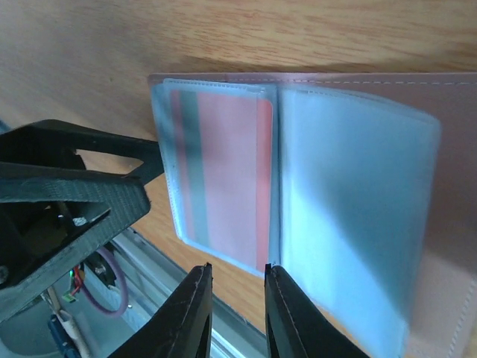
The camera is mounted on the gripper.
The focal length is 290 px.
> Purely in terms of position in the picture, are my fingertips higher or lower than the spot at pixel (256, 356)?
higher
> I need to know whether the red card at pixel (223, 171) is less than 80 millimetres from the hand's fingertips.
yes
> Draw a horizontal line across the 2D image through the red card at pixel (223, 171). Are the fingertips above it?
no
